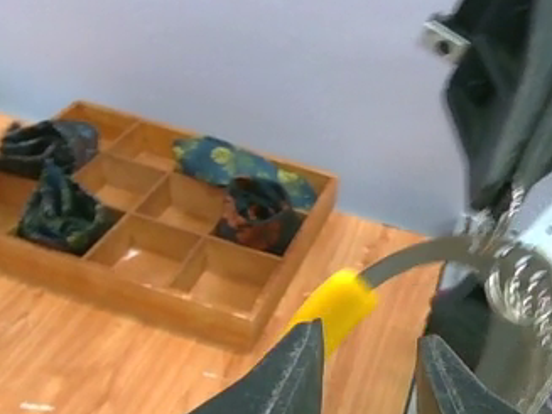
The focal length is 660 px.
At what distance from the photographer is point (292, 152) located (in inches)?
34.19

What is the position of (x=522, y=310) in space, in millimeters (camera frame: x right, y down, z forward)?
(69, 29, 178)

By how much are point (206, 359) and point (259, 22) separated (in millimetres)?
397

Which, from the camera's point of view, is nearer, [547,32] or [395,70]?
[547,32]

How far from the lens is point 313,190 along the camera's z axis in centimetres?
80.3

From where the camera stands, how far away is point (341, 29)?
75.9 cm

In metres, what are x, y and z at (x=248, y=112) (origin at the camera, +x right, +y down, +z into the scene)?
(-0.032, -0.118, 0.861)

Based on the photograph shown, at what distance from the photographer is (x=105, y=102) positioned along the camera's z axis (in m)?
0.931

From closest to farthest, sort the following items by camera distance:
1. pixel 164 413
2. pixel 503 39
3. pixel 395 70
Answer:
pixel 503 39
pixel 164 413
pixel 395 70

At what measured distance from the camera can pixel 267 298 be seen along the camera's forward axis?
2.071 feet

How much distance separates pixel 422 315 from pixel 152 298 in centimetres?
27.7

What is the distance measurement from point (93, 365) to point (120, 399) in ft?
0.152

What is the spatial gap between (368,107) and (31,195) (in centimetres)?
38.3

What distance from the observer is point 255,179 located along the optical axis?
0.726 meters

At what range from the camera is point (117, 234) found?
0.691 metres

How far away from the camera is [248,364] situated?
0.618 m

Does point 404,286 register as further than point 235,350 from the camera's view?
Yes

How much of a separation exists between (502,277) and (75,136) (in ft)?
2.112

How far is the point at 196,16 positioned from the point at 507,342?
27.71 inches

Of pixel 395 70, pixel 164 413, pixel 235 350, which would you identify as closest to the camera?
pixel 164 413

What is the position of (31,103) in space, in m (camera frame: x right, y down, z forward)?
(-0.335, -0.140, 0.979)

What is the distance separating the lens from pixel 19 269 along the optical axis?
26.60 inches
